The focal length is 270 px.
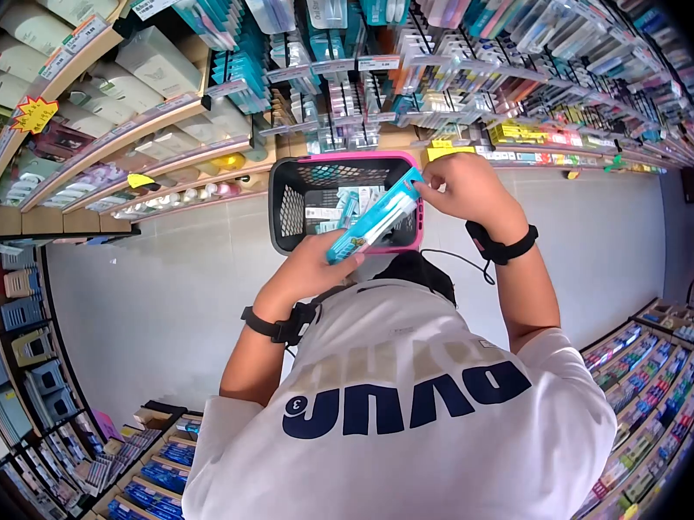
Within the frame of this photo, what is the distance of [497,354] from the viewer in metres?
0.251

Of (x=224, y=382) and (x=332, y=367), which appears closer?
(x=332, y=367)

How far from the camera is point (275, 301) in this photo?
354 mm

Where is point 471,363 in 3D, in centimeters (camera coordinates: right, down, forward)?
(13.3, 10.9, 24.5)

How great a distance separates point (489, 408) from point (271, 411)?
0.207 meters

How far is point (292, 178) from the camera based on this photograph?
1.104 meters

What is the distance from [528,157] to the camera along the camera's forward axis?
1.186 meters

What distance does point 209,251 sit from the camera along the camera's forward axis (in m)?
1.579

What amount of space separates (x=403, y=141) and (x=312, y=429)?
123.4 cm

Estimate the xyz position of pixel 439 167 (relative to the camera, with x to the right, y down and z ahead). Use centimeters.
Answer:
(12.7, -12.4, 33.3)

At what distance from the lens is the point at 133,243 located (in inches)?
60.36

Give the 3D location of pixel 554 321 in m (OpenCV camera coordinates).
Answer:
(0.320, 0.096, 0.309)

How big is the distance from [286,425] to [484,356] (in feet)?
0.703

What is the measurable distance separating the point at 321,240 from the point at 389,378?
0.204m

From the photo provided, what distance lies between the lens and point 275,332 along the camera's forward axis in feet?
1.169

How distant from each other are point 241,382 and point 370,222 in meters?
0.305

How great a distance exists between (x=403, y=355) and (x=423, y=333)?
0.048 meters

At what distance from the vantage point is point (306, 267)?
1.169ft

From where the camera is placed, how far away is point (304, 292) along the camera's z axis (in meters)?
0.362

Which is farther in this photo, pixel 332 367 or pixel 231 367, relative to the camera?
pixel 231 367
